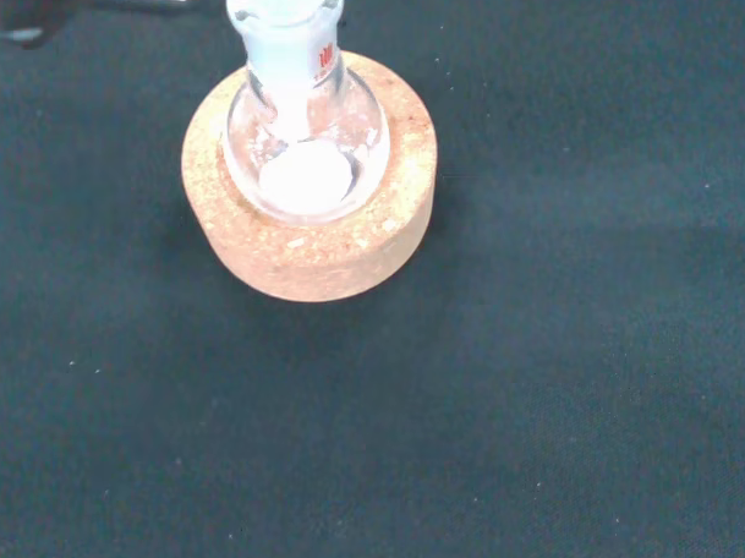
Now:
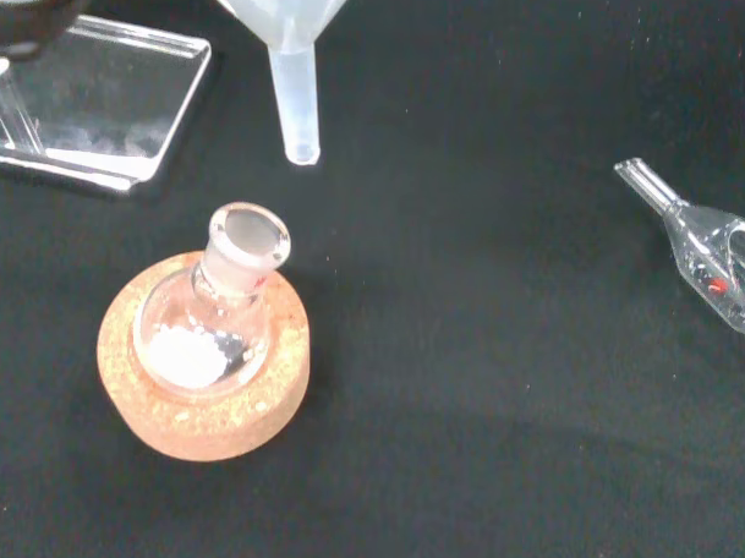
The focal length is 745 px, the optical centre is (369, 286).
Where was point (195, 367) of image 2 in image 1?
[303, 182]
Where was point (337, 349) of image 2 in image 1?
[461, 163]
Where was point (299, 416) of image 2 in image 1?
[425, 244]
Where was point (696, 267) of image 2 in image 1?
out of view
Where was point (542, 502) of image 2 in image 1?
[742, 318]
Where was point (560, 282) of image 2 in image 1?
[731, 59]
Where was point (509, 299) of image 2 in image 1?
[669, 85]
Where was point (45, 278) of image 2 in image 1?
[105, 111]
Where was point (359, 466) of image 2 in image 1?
[507, 295]
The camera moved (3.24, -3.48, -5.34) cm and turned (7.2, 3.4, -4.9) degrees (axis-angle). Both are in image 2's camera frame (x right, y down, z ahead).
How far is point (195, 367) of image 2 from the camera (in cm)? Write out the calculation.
In image 1: (303, 182)
Lens distortion: small
With the camera's turn undone = (303, 182) rotated by (-7.2, -3.4, 4.9) degrees = (264, 269)
Shift in y = 269 - 367 = -98 px
Pixels from centre = 269 - 286 = -17 px
Depth = (focal length * move down - pixels from centre * move ahead) / shift = (745 * (-3.48) - (-17) * (-5.34)) / (-98) = (-2592.6 - 90.78) / (-98) = -2683.38 / (-98) = 27.4 cm
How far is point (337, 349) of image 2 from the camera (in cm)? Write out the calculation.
In image 1: (461, 163)
Lens distortion: small
With the camera's turn undone = (461, 163) rotated by (-7.2, -3.4, 4.9) degrees = (422, 264)
Shift in x = 422 - 337 = 85 px
Pixels from centre = 422 - 369 = 53 px
Depth = (focal length * move right - pixels from centre * move ahead) / shift = (745 * 3.24 - 53 * (-5.34)) / 85 = (2413.8 - (-283.02)) / 85 = 2696.82 / 85 = 31.7 cm
